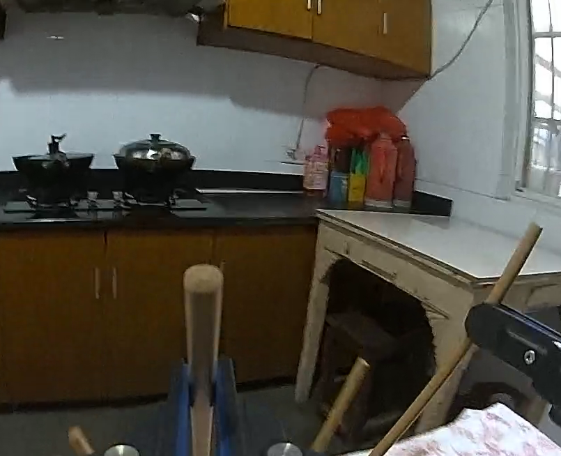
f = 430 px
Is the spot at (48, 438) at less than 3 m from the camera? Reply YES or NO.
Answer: YES
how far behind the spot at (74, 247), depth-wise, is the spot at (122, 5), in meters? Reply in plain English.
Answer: The spot at (122, 5) is 0.29 m farther back.
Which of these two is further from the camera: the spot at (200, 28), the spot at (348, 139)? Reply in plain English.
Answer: the spot at (348, 139)
